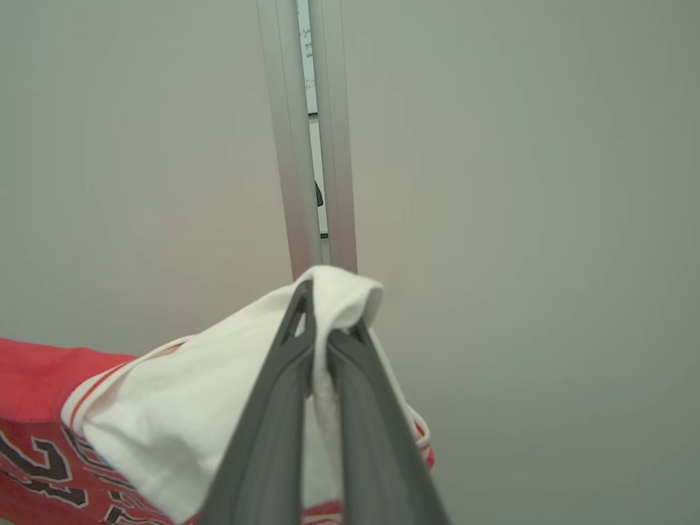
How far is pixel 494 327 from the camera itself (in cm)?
41.0

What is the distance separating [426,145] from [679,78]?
22.5 centimetres

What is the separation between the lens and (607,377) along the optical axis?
1.421 ft

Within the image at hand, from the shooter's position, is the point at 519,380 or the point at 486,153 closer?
the point at 486,153

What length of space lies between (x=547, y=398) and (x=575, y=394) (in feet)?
0.102

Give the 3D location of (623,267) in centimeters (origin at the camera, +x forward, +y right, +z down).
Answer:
(38.9, 27.3, 0.5)

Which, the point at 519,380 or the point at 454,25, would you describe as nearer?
the point at 454,25

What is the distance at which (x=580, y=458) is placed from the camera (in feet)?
1.549

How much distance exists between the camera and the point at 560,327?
411 millimetres

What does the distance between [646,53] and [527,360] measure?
312 millimetres

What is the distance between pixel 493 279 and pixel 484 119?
0.519 ft

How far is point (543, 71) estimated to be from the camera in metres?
0.334

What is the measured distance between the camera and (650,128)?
34.8 centimetres

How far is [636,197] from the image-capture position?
1.202ft

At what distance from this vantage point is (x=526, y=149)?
353mm

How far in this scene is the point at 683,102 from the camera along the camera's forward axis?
0.341 metres

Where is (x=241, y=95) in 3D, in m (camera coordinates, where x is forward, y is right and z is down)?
(0.344, -0.107, -0.165)

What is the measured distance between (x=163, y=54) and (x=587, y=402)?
59.6cm

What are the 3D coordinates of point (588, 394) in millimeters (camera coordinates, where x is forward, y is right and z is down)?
(441, 273, 152)

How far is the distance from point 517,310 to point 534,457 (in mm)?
209
